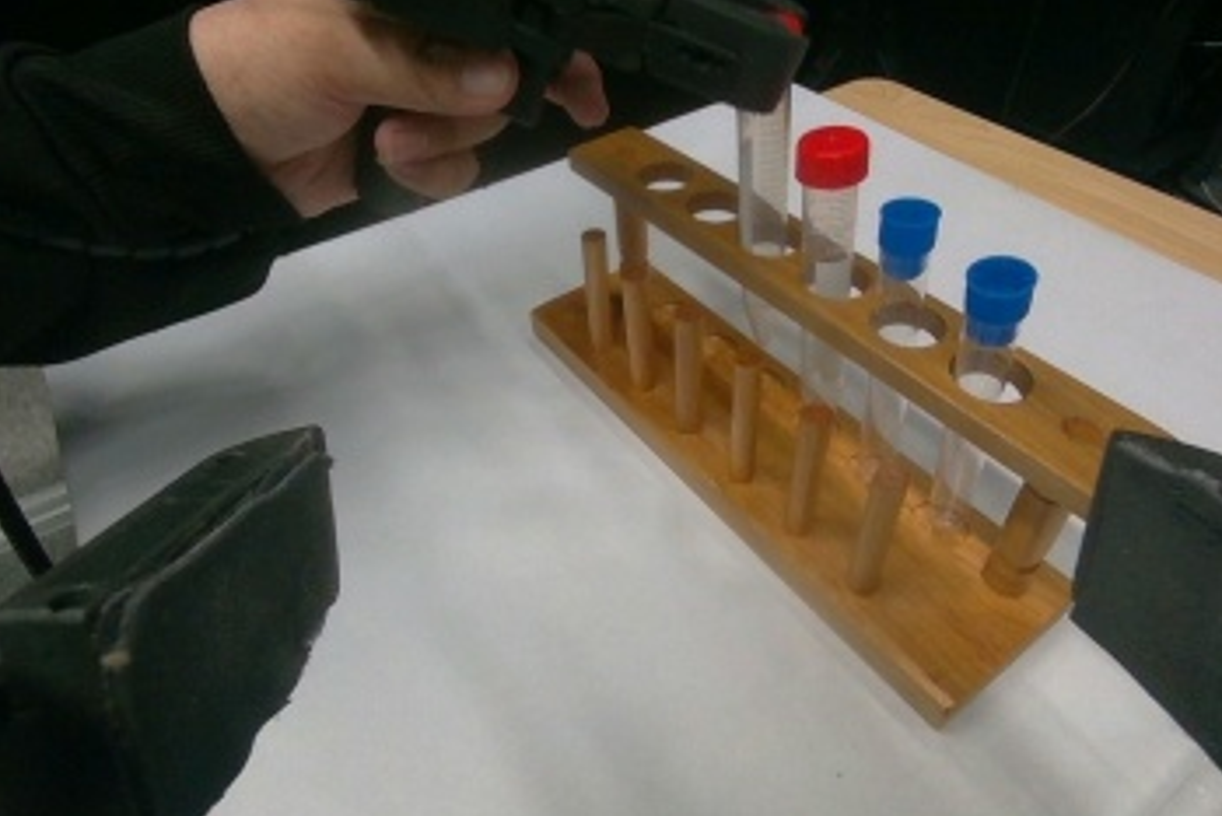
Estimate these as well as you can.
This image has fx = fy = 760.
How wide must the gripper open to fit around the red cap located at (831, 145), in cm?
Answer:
1.9 centimeters.
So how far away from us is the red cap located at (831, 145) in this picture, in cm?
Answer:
21.9 centimeters.
